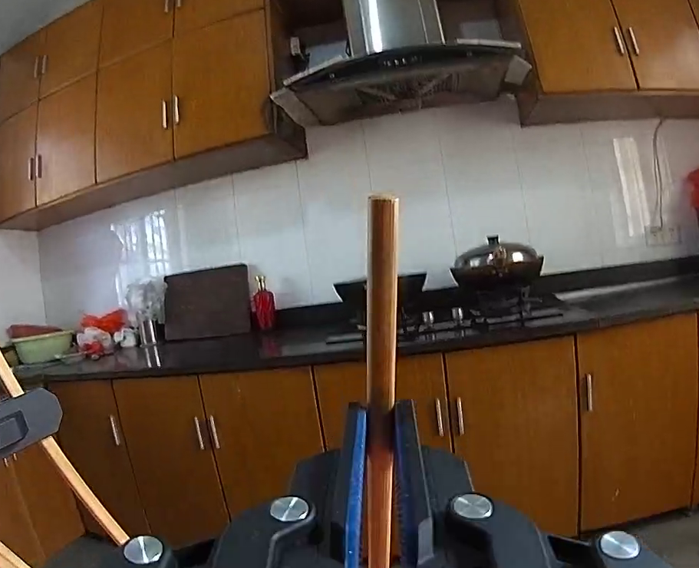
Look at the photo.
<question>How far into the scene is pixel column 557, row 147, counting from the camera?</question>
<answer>Close to 174.3 cm.</answer>
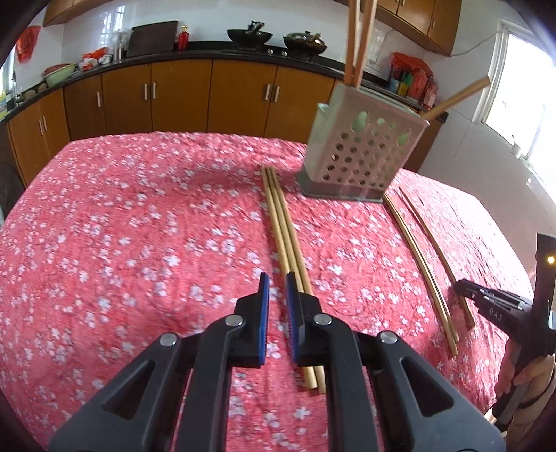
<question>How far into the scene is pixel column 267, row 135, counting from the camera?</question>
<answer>Close to 135.3 cm.</answer>
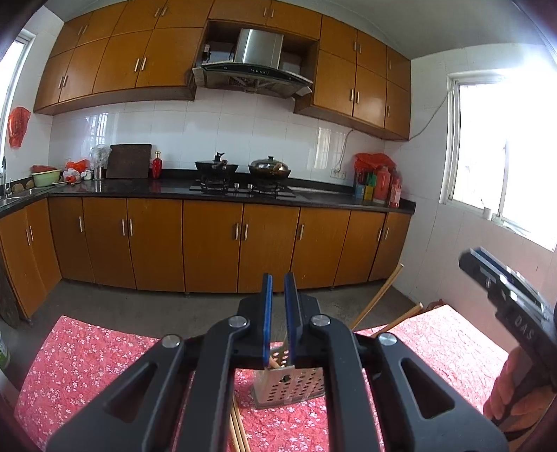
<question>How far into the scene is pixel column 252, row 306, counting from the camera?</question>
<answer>Close to 8.9 cm.</answer>
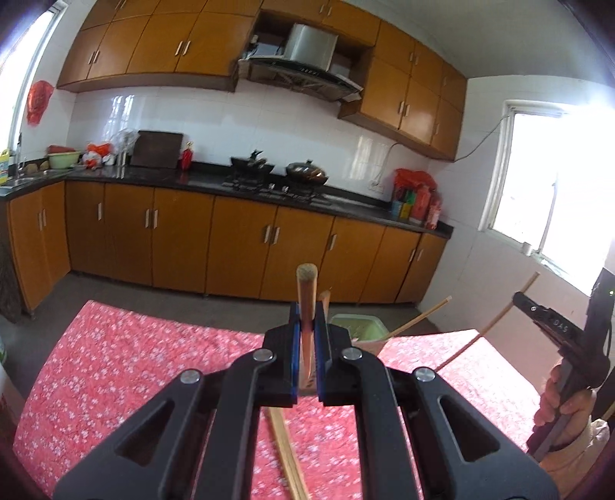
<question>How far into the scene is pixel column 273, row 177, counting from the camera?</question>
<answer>Close to 171.1 cm.</answer>
